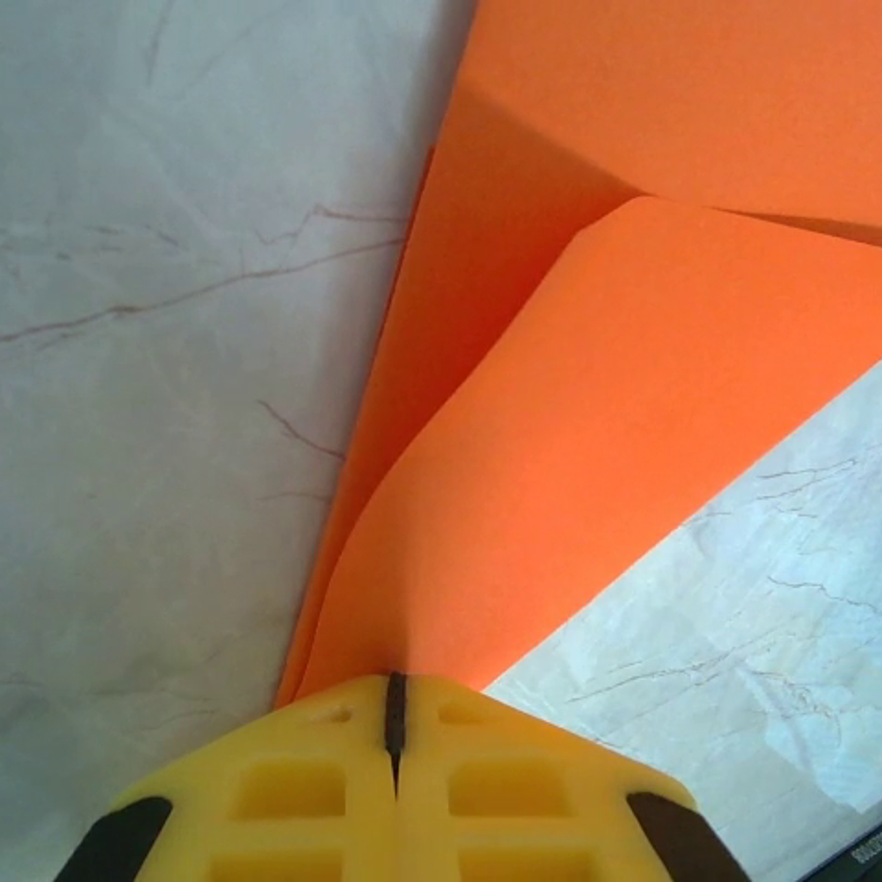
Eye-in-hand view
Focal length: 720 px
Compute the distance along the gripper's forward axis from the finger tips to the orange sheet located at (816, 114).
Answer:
Approximately 2.2 cm
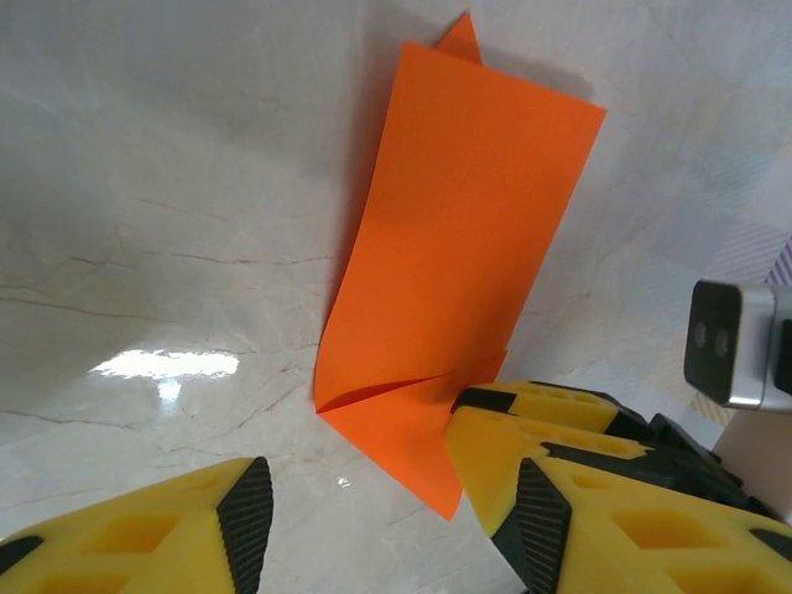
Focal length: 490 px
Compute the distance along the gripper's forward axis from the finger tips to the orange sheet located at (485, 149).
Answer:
Approximately 7.7 cm
